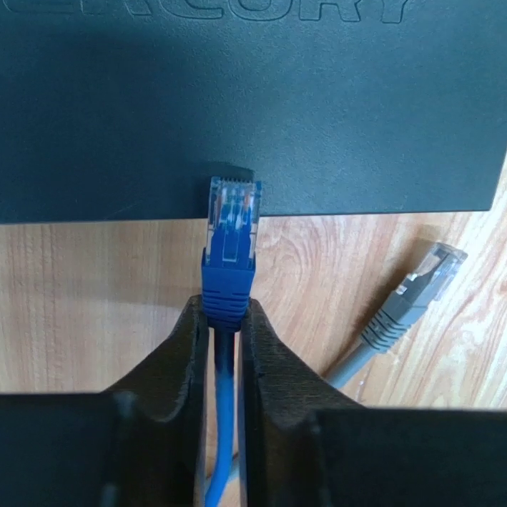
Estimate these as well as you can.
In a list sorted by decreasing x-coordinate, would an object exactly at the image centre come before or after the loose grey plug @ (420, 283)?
after
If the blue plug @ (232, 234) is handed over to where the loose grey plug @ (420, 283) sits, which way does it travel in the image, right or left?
right
